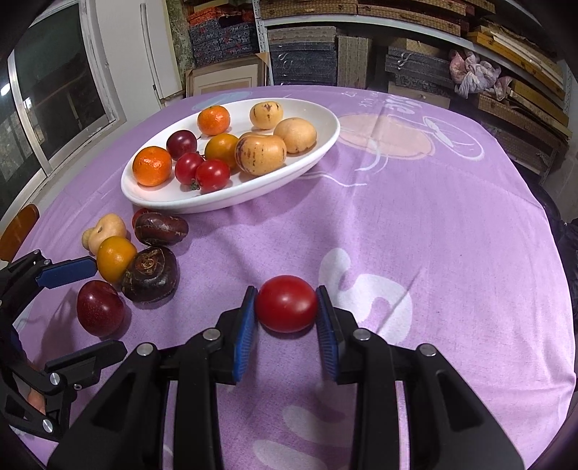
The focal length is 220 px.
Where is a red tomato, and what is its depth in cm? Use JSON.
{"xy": [285, 303], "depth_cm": 10.3}
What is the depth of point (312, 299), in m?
0.108
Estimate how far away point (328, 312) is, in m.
0.095
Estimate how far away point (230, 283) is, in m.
0.141
